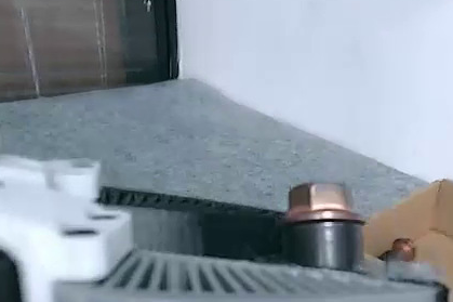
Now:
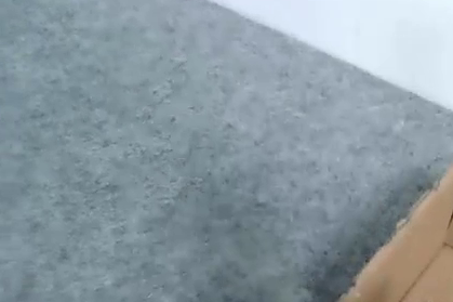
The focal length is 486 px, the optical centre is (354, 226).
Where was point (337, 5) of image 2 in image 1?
[380, 134]
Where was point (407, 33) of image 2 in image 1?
[416, 147]
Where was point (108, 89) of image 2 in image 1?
[259, 160]
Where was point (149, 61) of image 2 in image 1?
[279, 152]
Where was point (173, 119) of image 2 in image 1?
[294, 174]
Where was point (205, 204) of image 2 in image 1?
hidden
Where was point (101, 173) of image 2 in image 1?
[262, 188]
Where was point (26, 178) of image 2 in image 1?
[226, 185]
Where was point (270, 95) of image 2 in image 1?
[343, 171]
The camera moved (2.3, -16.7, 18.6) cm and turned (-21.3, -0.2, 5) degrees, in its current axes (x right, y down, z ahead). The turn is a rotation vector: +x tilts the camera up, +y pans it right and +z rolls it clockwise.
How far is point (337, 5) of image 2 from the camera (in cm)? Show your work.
Same point in image 1: (380, 134)
Lens distortion: small
Corrected for the turn = (380, 134) rotated by (21.3, 0.2, -5) degrees = (368, -80)
Parallax in y = -80 - 5 = -85 px
Pixels from centre = -80 - 226 = -306 px
Depth = (focal length · move down - pixels from centre · move ahead) / parallax = (486 · (-16.7) - (-306) · 18.6) / (-85) = (-8116.2 - (-5691.6)) / (-85) = -2424.6 / (-85) = 28.5 cm
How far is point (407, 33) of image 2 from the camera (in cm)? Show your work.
Same point in image 1: (416, 147)
Lens distortion: small
Corrected for the turn = (416, 147) rotated by (21.3, 0.2, -5) degrees = (410, -67)
Parallax in y = -67 - 33 = -100 px
Pixels from centre = -67 - 226 = -293 px
Depth = (focal length · move down - pixels from centre · move ahead) / parallax = (486 · (-16.7) - (-293) · 18.6) / (-100) = (-8116.2 - (-5449.8)) / (-100) = -2666.4 / (-100) = 26.7 cm
